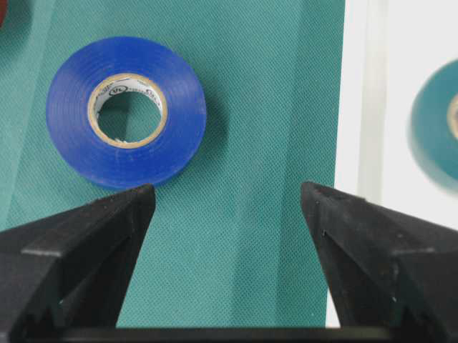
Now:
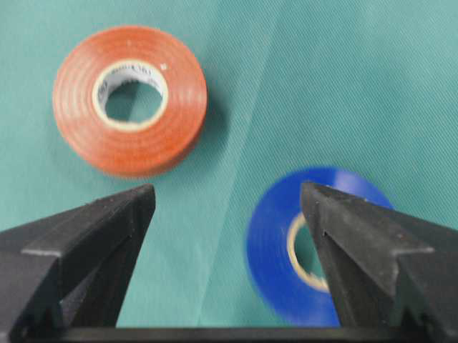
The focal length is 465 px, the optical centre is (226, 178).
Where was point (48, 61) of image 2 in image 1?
out of view
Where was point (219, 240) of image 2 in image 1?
[29, 122]
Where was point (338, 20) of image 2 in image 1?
out of view
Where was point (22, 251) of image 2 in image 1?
on the gripper
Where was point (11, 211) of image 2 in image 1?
out of view
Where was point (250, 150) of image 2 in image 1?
[56, 32]
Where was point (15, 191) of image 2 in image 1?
out of view
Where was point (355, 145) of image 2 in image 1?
[163, 20]
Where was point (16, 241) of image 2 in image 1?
on the gripper
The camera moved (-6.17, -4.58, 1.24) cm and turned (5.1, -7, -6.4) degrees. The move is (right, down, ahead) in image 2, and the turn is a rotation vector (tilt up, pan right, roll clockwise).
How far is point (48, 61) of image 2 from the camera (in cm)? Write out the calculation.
In image 1: out of view, so can't triangulate
Estimated depth ≈ 24.4 cm
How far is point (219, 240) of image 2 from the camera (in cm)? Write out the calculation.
In image 1: (29, 122)
Lens distortion: small
Corrected for the turn = (29, 122) rotated by (-5.1, 7, 6.4) degrees = (99, 148)
Disparity in x = 99 - 219 = -120 px
Pixels from centre = 99 - 226 = -127 px
Depth = (focal length · move right - pixels from centre · move ahead) / disparity = (465 · (-6.17) - (-127) · 1.24) / (-120) = (-2869.05 - (-157.48)) / (-120) = -2711.57 / (-120) = 22.6 cm
